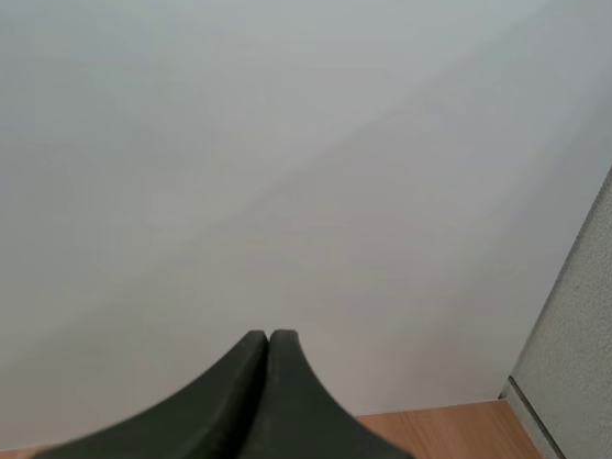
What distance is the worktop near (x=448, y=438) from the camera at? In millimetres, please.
587 mm
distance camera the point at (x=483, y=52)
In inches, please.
14.1 in
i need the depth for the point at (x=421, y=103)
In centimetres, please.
37.4 cm
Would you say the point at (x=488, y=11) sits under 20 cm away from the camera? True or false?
False
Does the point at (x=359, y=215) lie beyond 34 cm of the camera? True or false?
True
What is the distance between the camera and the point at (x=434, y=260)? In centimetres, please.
47.5 cm
